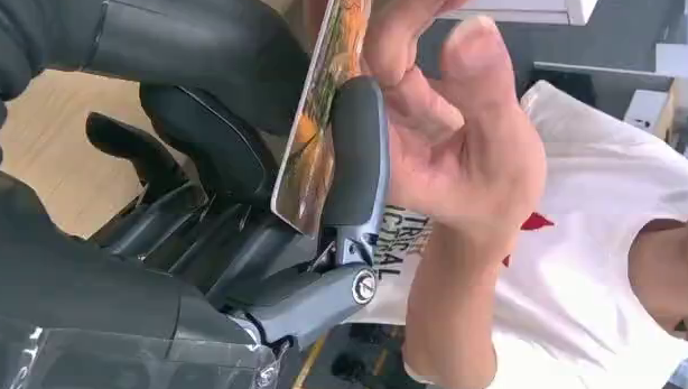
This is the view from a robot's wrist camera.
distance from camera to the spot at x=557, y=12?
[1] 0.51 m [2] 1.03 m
1
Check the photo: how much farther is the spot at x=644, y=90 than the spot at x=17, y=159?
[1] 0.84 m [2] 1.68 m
2
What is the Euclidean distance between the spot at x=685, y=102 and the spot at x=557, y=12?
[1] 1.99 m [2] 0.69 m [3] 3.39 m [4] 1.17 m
1
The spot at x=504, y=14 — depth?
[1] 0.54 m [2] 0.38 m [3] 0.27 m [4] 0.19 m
1
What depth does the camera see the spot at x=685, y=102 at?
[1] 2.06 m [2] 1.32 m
1
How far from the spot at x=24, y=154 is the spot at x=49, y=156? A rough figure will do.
0.02 m
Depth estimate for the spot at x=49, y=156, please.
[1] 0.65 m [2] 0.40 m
2
